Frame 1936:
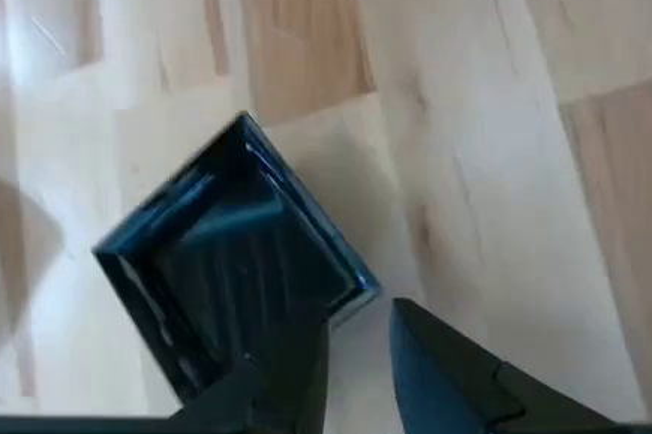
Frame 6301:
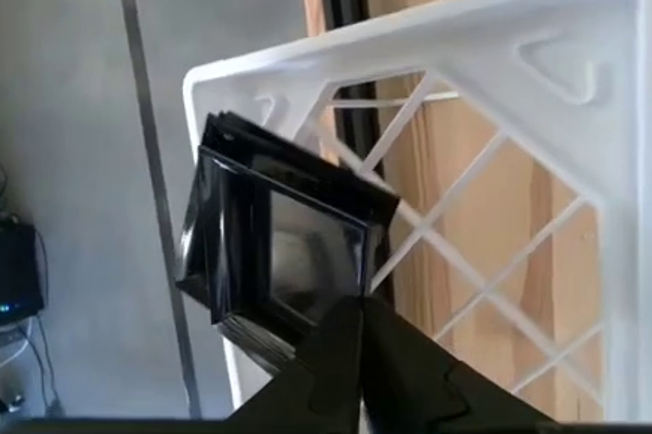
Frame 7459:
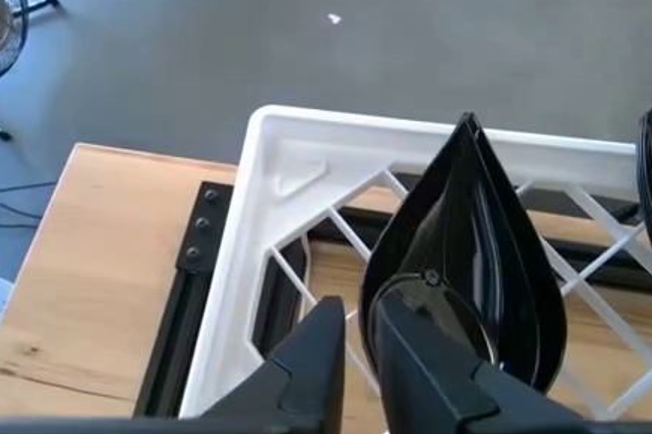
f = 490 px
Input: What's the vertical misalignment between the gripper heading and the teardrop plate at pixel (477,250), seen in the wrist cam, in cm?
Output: Up 0.5 centimetres.
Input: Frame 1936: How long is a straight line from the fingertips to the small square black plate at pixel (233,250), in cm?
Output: 4.9 centimetres.
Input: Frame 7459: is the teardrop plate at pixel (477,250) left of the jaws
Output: No.
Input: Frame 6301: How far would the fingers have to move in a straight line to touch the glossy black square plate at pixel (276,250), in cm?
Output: 3.1 centimetres.
